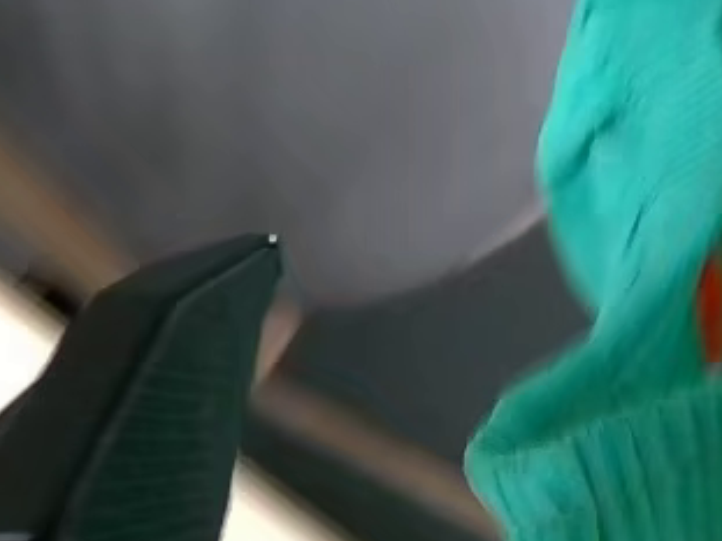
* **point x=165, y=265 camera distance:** 95 mm
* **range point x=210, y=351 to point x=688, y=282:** 63 mm
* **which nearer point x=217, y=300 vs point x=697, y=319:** Point x=217, y=300
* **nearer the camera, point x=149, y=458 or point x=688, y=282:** Point x=149, y=458
